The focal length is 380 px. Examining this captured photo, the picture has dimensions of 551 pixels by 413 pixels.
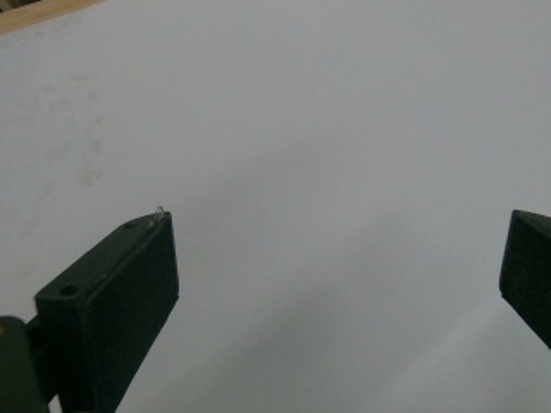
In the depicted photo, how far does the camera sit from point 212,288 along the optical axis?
0.158 meters

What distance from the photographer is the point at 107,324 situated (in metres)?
0.070

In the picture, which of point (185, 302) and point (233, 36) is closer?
point (185, 302)

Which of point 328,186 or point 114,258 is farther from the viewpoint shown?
point 328,186

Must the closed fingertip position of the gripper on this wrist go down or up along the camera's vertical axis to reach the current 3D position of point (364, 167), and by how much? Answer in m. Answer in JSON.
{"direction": "up", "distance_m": 0.027}

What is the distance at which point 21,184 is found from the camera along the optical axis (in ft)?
0.662

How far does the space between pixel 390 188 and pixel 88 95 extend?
0.193m

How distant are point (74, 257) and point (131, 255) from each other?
115 mm

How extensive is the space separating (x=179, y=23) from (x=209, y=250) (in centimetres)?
19.8

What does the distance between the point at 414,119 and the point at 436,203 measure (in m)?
0.057

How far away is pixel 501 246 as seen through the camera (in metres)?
0.155

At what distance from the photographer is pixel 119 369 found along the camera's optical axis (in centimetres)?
7.4

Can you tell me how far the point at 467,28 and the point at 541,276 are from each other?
23.3 centimetres

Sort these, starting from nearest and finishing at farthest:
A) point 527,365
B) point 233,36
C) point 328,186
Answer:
point 527,365
point 328,186
point 233,36

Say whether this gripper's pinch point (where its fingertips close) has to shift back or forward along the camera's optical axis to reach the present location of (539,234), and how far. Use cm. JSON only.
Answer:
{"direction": "back", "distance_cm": 3.4}

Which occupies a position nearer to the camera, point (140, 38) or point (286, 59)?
point (286, 59)

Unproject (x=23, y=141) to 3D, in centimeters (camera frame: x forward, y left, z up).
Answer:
(22.1, 14.4, 3.7)

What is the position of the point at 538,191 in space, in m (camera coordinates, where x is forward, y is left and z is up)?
(0.169, -0.124, 0.007)

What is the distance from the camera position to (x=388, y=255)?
0.158 m

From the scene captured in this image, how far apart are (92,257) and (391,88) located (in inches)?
7.72

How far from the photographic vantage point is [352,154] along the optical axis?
0.193m

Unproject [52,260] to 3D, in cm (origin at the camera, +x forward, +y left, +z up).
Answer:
(17.3, 10.0, -2.4)

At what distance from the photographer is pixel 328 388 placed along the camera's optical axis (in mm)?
131

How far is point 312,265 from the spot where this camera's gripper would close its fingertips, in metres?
0.050

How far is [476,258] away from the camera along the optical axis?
153 millimetres

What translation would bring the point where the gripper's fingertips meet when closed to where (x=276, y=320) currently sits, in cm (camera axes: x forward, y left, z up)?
(3.4, 1.6, -3.7)

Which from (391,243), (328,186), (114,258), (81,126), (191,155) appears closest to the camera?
(114,258)
